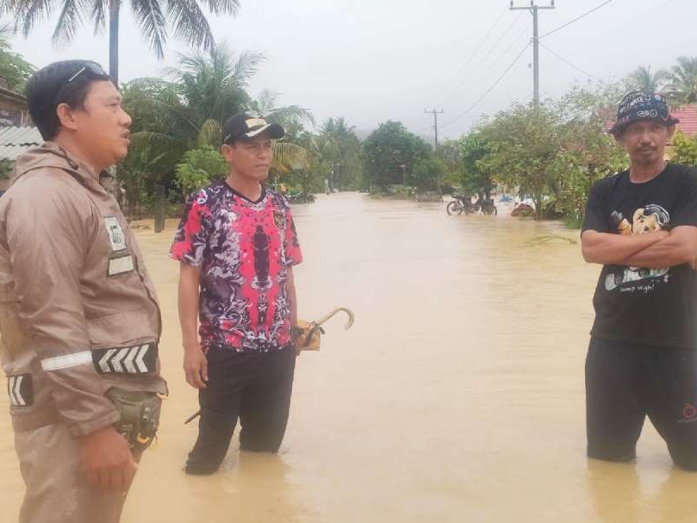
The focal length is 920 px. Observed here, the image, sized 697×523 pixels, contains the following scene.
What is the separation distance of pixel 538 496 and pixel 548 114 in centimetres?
2439

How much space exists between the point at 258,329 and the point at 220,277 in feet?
0.91

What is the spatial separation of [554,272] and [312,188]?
61.2 m

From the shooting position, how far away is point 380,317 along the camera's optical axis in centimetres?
927

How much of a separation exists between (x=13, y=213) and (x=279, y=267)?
188 centimetres

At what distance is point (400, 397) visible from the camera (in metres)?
5.84

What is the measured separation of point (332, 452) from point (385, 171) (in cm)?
7144

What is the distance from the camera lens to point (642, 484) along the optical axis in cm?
402

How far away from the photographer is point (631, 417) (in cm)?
408

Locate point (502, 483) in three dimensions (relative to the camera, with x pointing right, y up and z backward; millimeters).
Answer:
(692, -998, -4113)

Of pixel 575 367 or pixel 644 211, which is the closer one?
pixel 644 211

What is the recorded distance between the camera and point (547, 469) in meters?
4.30

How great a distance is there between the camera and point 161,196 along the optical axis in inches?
1272

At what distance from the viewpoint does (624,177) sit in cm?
403

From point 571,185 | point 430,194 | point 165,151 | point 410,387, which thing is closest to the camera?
point 410,387

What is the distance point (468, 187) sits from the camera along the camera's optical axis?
3879cm

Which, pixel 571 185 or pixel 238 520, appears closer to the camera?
pixel 238 520

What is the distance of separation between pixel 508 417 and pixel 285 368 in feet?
5.75

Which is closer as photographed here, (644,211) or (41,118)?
(41,118)

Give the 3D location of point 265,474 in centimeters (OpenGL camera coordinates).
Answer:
(-38, -98, -423)

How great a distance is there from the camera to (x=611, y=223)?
397 centimetres

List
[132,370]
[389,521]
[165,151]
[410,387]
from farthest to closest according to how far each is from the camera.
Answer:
1. [165,151]
2. [410,387]
3. [389,521]
4. [132,370]

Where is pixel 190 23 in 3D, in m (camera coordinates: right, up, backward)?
(-3.92, 5.92, -22.80)
